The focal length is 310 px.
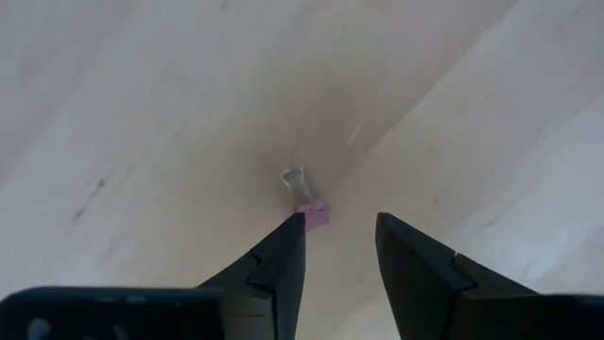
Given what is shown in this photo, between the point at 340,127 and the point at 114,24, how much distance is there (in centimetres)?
8.5

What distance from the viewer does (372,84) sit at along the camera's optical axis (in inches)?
4.33

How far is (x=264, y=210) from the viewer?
119 mm

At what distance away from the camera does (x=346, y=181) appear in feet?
0.386

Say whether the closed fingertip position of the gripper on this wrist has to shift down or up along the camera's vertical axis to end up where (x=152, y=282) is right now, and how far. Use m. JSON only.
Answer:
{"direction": "down", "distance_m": 0.026}

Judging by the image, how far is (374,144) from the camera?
11.5 cm

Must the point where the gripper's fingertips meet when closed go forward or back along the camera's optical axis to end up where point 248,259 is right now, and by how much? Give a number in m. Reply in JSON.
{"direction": "back", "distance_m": 0.040}

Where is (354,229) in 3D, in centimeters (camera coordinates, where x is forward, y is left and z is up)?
(12.2, -2.0, -2.3)

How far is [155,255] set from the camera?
122 millimetres

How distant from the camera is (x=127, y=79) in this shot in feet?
0.350

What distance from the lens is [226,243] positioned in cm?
12.2

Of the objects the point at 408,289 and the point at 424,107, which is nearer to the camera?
the point at 408,289

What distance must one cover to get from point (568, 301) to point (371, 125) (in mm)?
84

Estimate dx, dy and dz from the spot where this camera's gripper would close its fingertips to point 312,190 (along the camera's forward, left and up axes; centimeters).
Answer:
(0.8, 0.7, 1.2)

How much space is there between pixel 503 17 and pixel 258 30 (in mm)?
86

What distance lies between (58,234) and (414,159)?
14.1 centimetres

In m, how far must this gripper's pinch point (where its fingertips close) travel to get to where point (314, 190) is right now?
0.016

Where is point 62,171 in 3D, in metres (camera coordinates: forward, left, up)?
(0.113, 0.090, 0.001)

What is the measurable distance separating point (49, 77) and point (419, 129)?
0.438ft

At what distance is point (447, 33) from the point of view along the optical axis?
0.350 ft

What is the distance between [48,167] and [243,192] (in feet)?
0.239

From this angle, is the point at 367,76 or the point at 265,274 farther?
the point at 367,76

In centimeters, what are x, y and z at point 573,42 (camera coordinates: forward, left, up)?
(10.9, -9.7, 4.7)

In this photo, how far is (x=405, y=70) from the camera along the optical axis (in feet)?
0.358

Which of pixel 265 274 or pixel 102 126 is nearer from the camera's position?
pixel 265 274
